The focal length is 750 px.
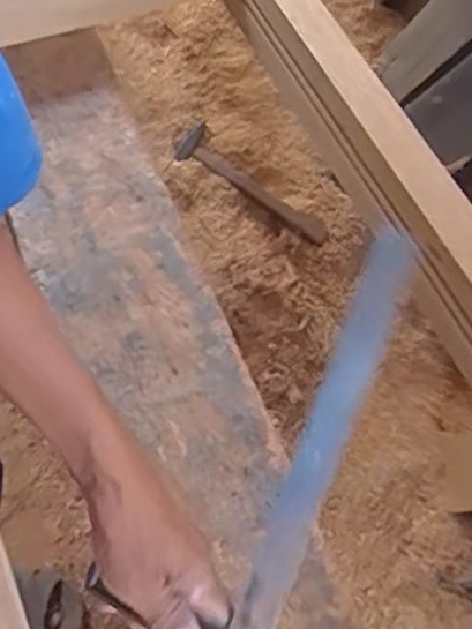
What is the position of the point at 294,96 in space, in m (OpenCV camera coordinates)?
(0.071, -0.263, 0.881)

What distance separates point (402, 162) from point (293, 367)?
1.493ft

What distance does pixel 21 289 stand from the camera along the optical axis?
470 millimetres

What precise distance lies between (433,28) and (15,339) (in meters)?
0.844

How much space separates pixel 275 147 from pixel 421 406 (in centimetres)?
47.0

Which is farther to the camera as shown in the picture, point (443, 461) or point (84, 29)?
point (443, 461)

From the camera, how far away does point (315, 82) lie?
823 mm

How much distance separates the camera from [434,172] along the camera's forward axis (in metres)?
0.761

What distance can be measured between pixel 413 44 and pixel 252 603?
886 millimetres

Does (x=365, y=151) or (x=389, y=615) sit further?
(x=389, y=615)

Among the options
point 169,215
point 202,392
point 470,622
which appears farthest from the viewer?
point 470,622

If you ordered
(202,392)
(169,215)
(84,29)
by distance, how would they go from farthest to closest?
(84,29) > (169,215) > (202,392)

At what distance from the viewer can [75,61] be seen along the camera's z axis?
87.9cm

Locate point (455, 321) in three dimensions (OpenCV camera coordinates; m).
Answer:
(0.220, 0.006, 0.758)

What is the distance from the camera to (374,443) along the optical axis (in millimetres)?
1143

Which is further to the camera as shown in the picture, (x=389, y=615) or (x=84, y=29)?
(x=389, y=615)

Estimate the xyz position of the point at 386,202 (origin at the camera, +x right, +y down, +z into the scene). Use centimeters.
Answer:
(15.9, -11.9, 78.5)

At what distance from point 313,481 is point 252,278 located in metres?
0.657

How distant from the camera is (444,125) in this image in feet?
3.245

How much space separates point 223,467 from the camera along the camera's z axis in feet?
2.316

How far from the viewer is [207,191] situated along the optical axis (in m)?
1.168

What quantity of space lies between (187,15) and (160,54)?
0.077 meters

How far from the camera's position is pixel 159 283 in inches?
30.81
